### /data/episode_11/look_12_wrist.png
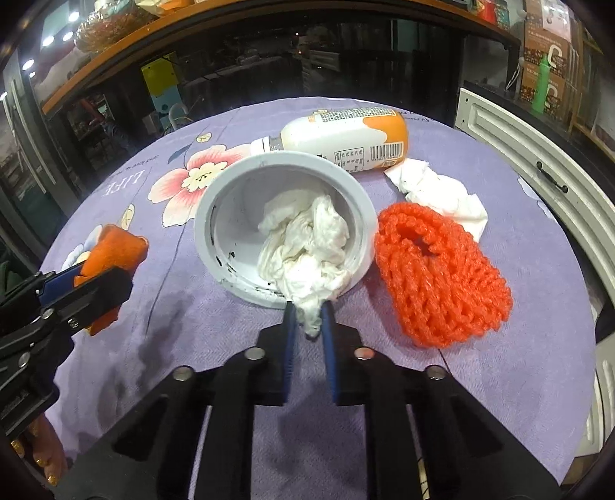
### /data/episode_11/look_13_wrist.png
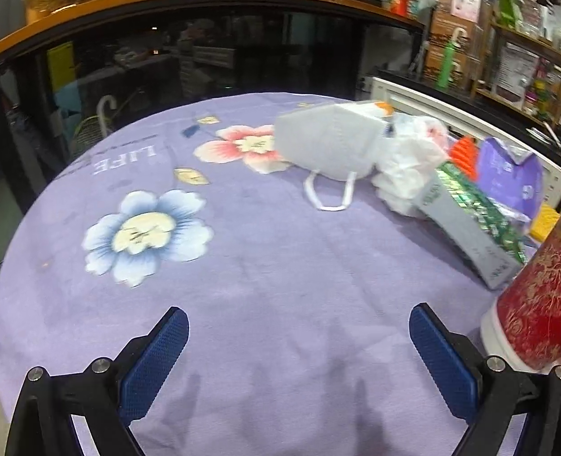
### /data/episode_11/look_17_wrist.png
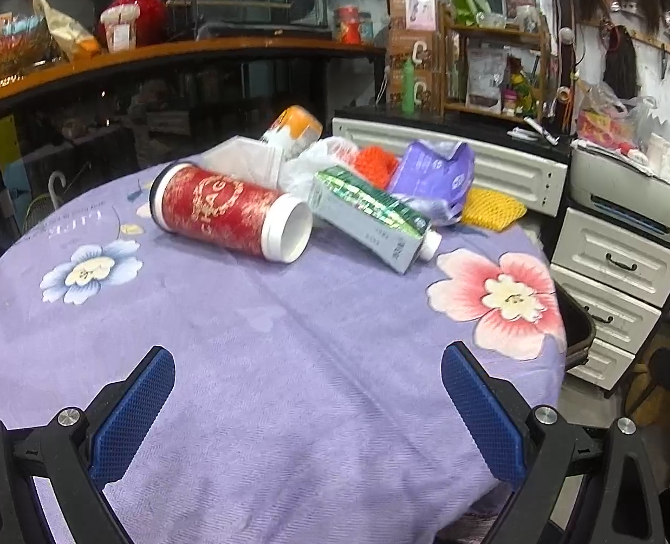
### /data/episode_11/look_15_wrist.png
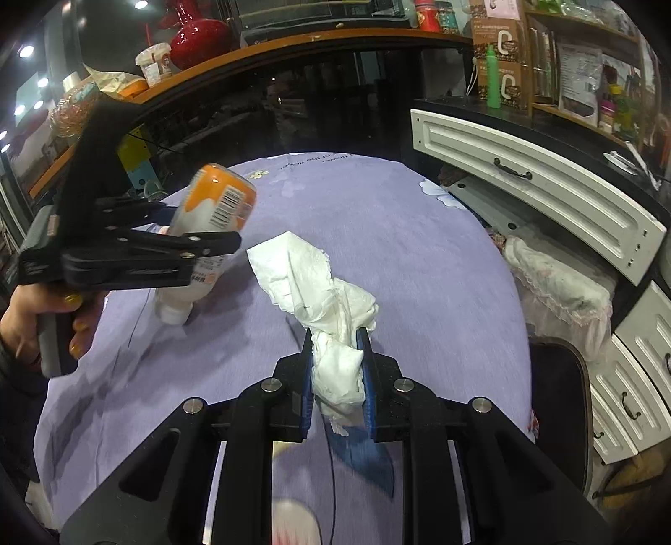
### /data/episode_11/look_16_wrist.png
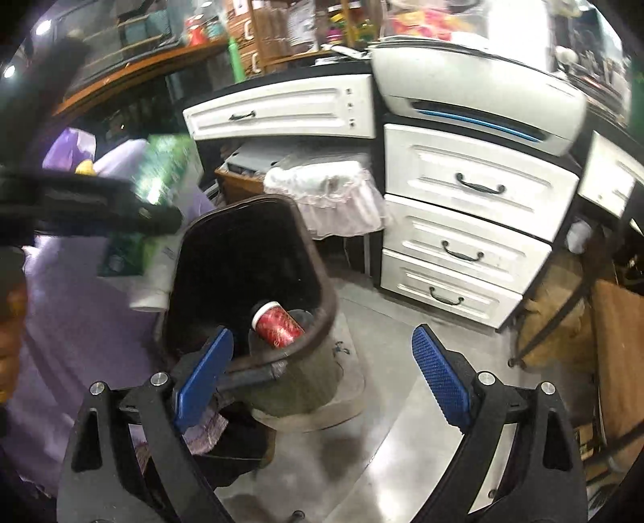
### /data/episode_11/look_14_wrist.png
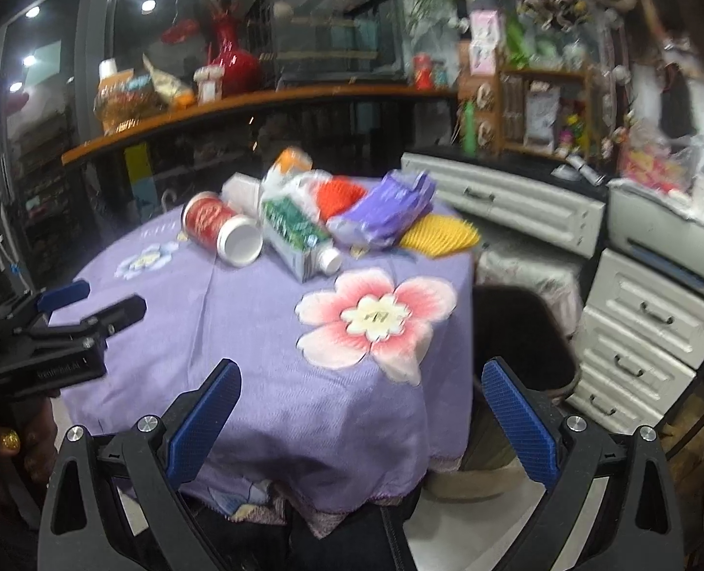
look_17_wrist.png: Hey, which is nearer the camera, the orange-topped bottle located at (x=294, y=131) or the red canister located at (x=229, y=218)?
red canister

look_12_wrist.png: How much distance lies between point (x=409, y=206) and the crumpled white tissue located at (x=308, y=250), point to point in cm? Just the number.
5.7

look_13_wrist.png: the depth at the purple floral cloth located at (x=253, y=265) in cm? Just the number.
22.4

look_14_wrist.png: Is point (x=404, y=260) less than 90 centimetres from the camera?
yes

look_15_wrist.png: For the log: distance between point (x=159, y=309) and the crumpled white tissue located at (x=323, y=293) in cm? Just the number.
13.9

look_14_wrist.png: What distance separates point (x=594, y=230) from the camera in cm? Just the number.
56.3

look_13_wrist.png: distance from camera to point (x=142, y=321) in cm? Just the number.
17.9

